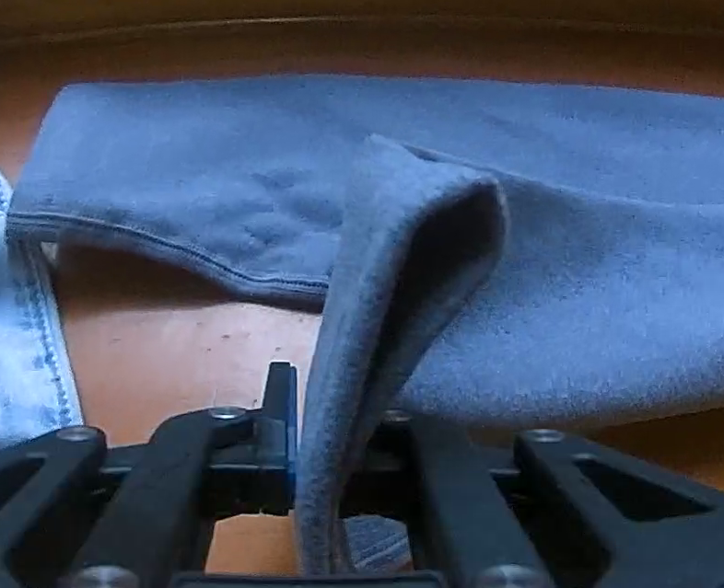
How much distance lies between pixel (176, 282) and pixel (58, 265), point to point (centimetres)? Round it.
4 centimetres
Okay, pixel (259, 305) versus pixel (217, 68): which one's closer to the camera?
pixel (259, 305)
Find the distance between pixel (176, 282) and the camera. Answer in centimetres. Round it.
23 centimetres
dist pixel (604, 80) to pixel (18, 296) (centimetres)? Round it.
26 centimetres
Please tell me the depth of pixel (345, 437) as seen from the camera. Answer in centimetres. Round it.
9 centimetres
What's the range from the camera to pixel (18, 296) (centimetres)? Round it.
21 centimetres
